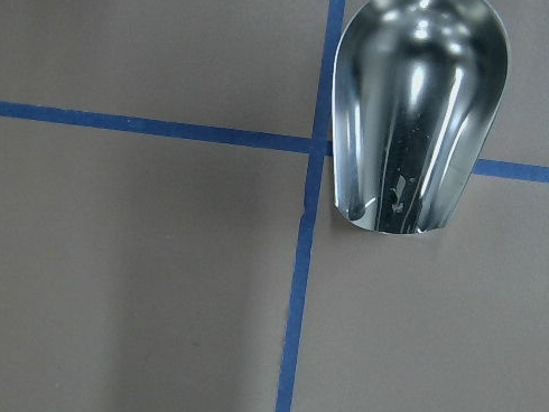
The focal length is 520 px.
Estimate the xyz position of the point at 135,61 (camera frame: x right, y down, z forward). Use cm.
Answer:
(-9.3, -9.7, 34.5)

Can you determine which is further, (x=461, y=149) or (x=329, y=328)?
(x=329, y=328)

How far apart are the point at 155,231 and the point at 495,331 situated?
231 millimetres

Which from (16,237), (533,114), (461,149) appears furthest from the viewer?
(16,237)

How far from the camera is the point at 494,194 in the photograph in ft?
1.082

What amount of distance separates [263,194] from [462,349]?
16.3cm

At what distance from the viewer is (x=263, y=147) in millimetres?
340

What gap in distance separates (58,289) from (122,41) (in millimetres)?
172

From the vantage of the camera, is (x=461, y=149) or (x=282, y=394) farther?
(x=282, y=394)

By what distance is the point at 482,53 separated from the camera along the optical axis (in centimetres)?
29.1

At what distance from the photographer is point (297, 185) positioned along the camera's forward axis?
0.339 m

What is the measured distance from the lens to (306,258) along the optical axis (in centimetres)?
33.9

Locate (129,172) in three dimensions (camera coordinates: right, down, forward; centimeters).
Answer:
(-9.7, -2.2, 34.7)

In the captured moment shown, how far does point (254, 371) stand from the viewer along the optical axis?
34.3 centimetres

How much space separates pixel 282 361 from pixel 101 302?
0.417ft

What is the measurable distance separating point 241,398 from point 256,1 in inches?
10.29

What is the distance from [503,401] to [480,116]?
0.182m

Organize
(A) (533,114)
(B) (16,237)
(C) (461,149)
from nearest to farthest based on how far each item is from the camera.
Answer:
(C) (461,149) < (A) (533,114) < (B) (16,237)

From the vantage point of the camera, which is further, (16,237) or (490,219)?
(16,237)

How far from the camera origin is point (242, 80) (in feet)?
1.117

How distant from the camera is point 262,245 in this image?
1.119 ft

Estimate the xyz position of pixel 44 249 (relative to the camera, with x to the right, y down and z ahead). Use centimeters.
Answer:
(-15.5, 2.9, 35.2)

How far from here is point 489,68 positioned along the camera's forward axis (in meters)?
0.292
